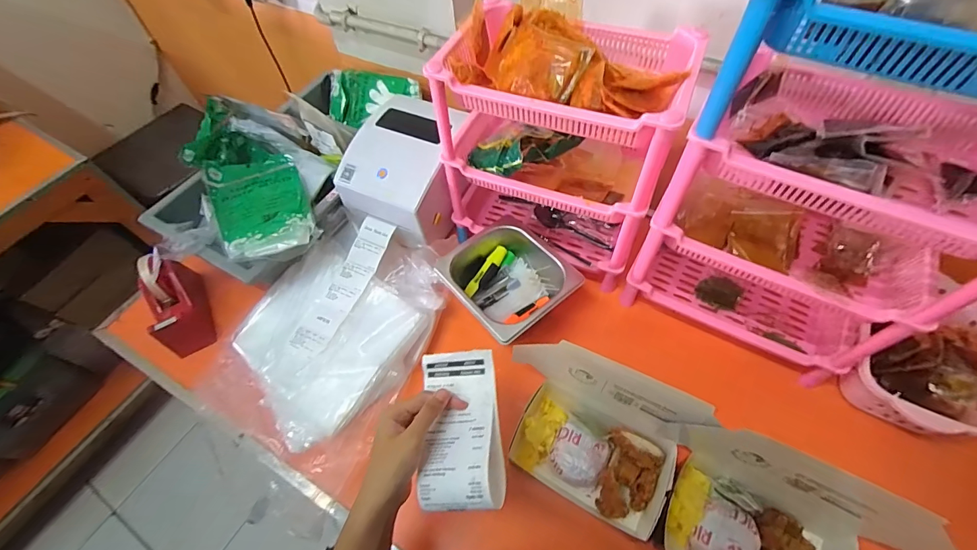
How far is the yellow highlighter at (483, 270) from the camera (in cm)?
67.7
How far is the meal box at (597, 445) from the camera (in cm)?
50.8
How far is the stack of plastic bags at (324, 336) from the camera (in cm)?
65.5
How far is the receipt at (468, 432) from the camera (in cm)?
42.9
